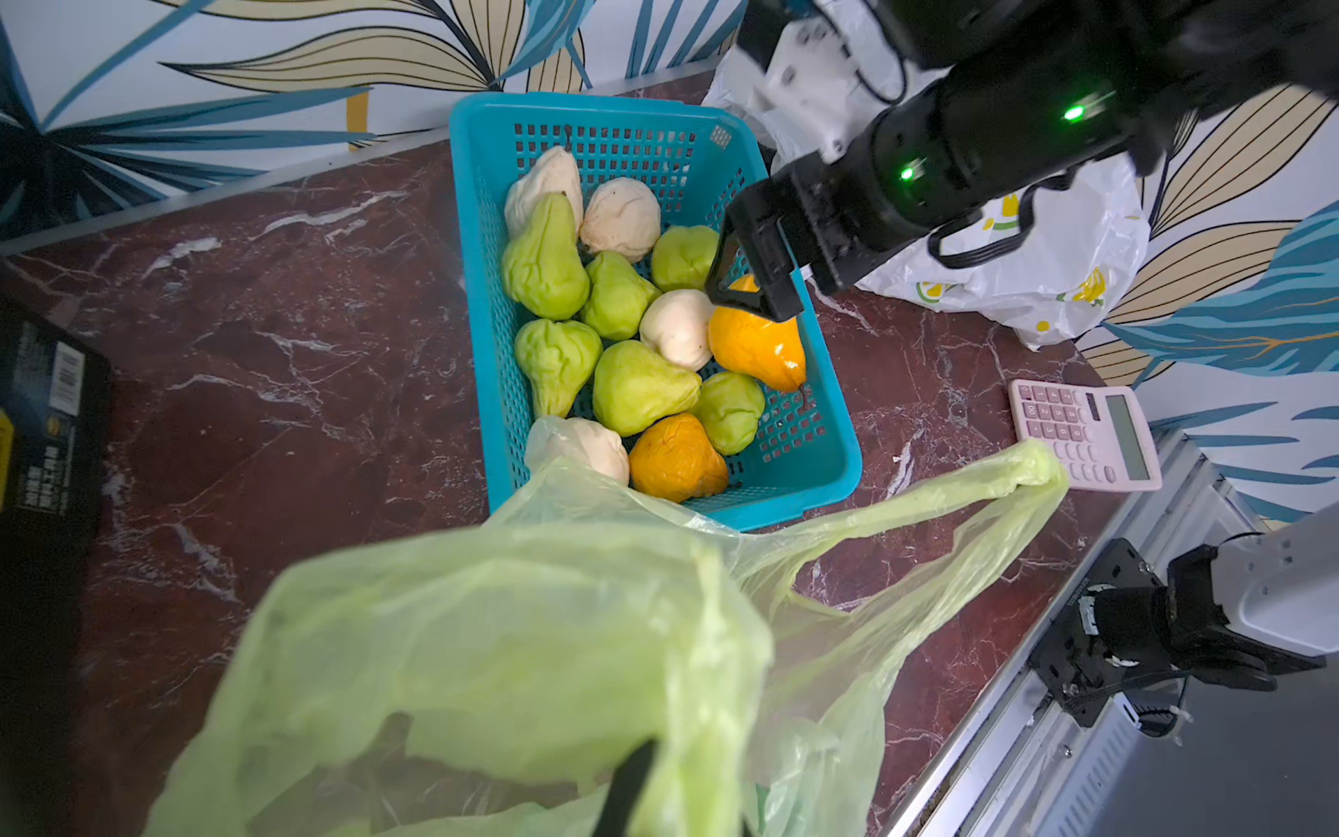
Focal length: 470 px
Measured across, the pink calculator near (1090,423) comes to 158 mm.
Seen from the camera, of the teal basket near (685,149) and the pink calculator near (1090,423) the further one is the pink calculator.
